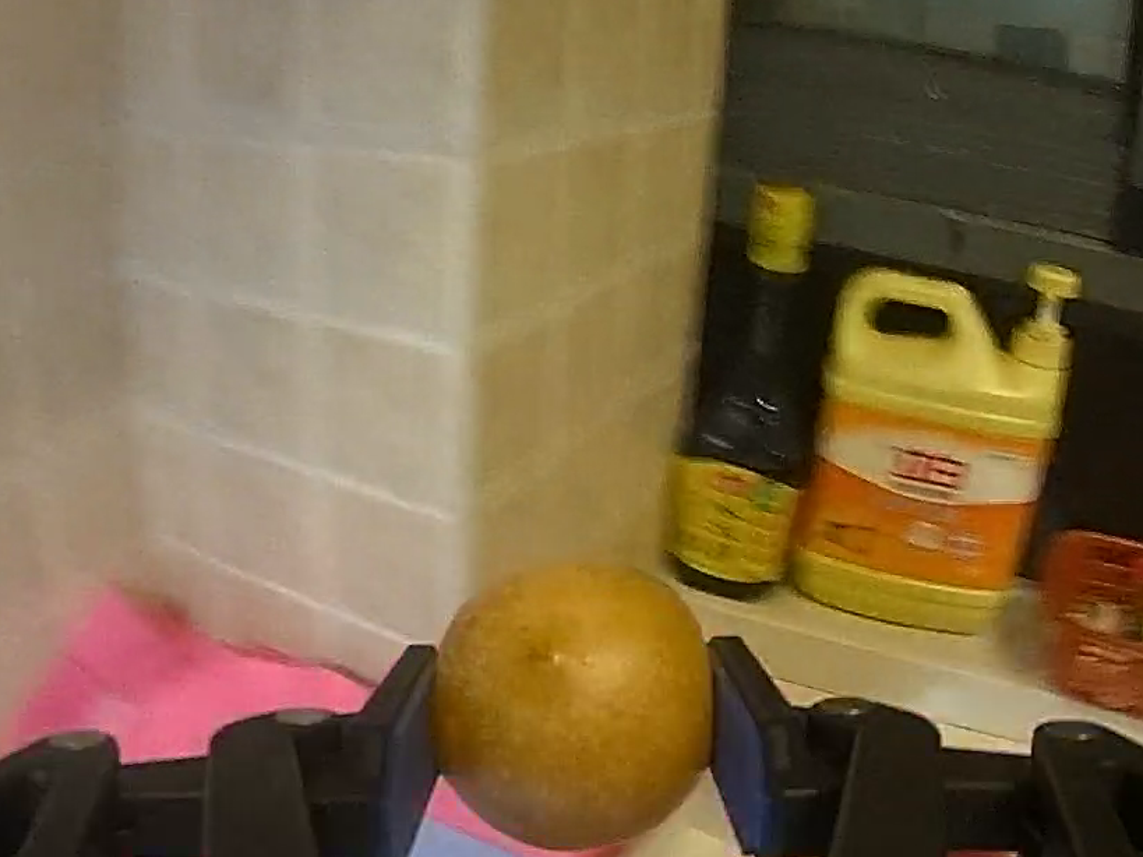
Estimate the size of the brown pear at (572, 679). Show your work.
Physical span ~ 3.9 cm
Edges: (562, 852), (579, 563)
Apparent span = sqrt((579 - 562)**2 + (852 - 563)**2) = 289 px
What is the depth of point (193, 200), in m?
0.44
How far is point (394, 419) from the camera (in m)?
0.43
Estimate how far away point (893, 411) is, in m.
0.60
